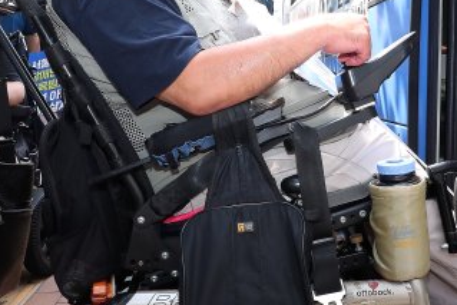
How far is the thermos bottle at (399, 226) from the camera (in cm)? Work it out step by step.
Endpoints: (394, 158), (401, 282)
Actual size: about 32.7 cm
Size in pixels = sqrt((401 - 394)^2 + (282 - 158)^2) = 124 px
Focal length: about 680 px
Distance from the camera = focal length * actual size / size in pixels = 680 * 32.7 / 124 = 179.3 cm
